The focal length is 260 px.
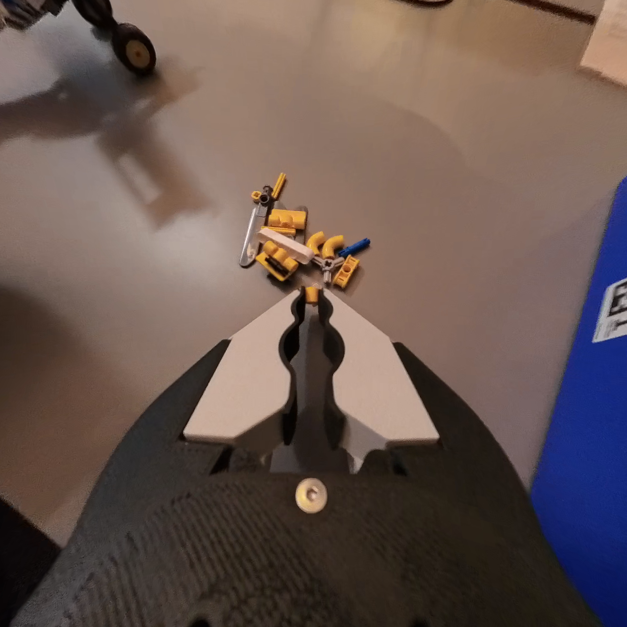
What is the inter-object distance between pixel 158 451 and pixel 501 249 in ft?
0.720

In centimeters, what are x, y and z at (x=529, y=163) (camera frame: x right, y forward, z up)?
(17.1, 20.8, 11.9)

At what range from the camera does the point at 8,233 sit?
17.9 cm

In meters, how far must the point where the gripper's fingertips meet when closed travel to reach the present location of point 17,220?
0.214

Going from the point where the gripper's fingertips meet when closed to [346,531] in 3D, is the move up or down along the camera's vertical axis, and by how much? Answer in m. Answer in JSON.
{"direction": "down", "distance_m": 0.052}

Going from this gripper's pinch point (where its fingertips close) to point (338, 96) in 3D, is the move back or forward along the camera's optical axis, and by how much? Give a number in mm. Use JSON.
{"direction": "forward", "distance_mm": 78}

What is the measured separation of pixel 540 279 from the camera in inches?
6.89

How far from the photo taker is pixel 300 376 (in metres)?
0.152

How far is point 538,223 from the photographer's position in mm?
190

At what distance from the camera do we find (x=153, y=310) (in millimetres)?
163

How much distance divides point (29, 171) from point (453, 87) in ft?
1.165

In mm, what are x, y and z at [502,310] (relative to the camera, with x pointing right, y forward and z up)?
(120, 167, 2)

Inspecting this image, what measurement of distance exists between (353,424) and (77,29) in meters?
0.432

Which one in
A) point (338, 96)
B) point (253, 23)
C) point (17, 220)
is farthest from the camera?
point (253, 23)

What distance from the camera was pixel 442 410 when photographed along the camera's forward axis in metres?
0.070

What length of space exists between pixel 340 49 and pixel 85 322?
0.320 m

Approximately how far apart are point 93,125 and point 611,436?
38.0cm

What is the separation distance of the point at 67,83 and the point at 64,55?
41 mm

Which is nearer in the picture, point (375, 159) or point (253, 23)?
point (375, 159)

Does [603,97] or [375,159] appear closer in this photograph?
[375,159]

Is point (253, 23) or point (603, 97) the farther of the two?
point (253, 23)

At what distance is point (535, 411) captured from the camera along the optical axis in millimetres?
148

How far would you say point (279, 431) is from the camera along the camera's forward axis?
71mm

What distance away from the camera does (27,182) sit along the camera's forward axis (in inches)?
7.65

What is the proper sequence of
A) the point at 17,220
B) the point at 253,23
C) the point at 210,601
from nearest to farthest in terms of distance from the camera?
the point at 210,601 → the point at 17,220 → the point at 253,23

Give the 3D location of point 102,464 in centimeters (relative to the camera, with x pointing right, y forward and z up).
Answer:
(-10.8, 13.5, -7.7)

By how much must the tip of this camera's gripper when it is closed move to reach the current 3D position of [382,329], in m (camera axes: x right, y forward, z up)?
(0.043, 0.009, -0.025)
